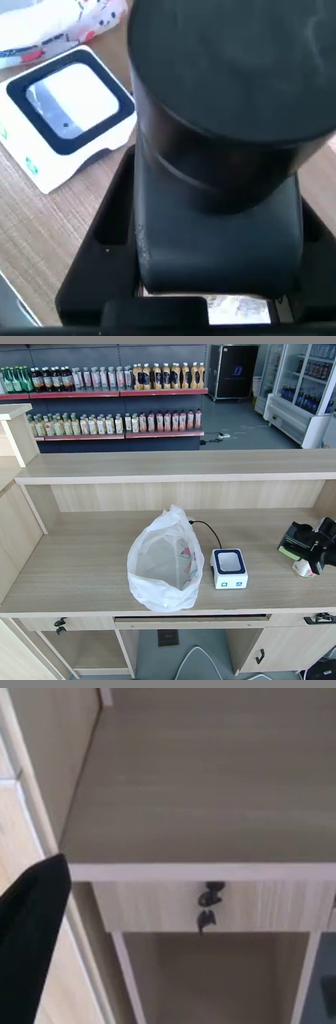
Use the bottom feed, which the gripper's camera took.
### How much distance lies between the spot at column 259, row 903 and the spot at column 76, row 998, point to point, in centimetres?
Approximately 32.3 centimetres.

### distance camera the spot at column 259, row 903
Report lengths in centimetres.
It's roughly 60.5 centimetres from the lens.

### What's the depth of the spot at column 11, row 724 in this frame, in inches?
Maybe 18.3 inches.

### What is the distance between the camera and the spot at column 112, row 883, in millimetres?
Around 590 millimetres.

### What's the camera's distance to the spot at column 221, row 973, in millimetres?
That's 1058 millimetres.

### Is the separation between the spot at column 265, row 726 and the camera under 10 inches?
no

